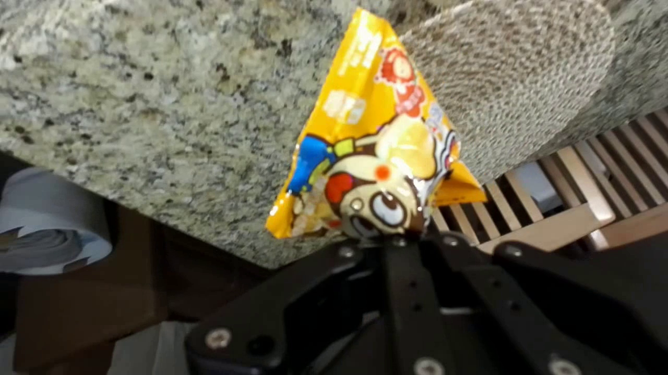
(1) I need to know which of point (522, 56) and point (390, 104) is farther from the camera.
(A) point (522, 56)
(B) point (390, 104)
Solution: (A)
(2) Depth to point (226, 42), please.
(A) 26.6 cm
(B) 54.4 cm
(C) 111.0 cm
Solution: (A)
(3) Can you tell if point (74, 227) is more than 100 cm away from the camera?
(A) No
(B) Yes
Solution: (B)
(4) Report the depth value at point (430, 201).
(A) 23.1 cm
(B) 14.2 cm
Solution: (B)
